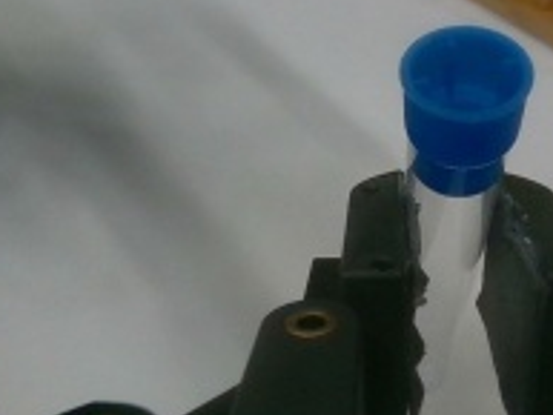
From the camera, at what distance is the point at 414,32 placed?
1.201ft

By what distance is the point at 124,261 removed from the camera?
0.28 m

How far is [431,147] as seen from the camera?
0.07m

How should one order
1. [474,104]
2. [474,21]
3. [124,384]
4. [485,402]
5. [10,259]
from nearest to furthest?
1. [474,104]
2. [485,402]
3. [124,384]
4. [10,259]
5. [474,21]

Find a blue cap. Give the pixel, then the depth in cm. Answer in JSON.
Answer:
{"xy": [462, 107], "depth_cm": 6.4}

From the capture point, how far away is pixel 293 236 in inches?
11.18

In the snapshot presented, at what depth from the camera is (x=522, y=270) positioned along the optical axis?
0.08m

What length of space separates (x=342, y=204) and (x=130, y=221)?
0.316ft

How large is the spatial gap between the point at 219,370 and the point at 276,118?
138mm

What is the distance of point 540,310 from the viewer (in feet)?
0.23

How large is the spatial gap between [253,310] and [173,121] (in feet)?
0.40

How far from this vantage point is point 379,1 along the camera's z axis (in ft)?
1.27

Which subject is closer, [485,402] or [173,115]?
[485,402]

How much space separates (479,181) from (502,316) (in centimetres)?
2.4

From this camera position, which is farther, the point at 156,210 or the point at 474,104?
the point at 156,210

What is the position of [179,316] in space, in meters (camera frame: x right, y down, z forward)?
(-0.038, 0.044, 0.265)

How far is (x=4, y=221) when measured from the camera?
304 millimetres

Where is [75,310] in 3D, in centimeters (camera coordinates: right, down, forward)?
(-8.0, 4.2, 27.2)
